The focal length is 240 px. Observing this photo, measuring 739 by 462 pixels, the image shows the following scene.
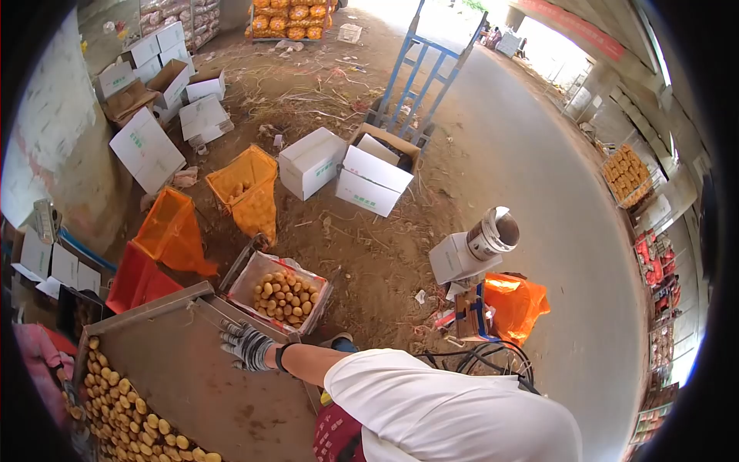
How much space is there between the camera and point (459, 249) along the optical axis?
129.6cm

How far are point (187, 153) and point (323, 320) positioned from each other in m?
1.717

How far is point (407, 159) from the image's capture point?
139.0 cm

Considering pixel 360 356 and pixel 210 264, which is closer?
pixel 360 356

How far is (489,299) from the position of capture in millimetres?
1035

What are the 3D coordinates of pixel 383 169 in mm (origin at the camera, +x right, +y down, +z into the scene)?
(129, -325, 1251)

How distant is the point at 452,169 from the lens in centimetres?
207.2

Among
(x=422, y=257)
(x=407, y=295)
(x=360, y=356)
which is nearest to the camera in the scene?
(x=360, y=356)

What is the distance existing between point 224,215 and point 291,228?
0.477m

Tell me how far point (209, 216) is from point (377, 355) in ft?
5.079

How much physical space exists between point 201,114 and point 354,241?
178.6cm

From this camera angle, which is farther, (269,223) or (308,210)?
(308,210)

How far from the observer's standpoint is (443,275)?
54.48 inches

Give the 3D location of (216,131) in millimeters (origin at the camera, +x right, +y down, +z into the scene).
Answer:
(-1209, -826, 1607)

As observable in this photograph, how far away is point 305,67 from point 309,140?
1.773m

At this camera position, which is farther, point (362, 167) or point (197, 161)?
point (197, 161)

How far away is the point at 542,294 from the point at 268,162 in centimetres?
158.6

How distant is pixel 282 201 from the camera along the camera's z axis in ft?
5.035

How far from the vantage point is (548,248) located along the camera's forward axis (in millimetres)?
1965

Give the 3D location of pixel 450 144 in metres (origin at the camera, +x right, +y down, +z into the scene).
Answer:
(0.944, -0.870, 2.203)

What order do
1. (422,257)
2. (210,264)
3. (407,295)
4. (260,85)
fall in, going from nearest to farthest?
(210,264)
(407,295)
(422,257)
(260,85)

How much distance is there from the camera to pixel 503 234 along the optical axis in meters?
1.169

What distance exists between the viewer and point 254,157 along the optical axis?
3.348 ft
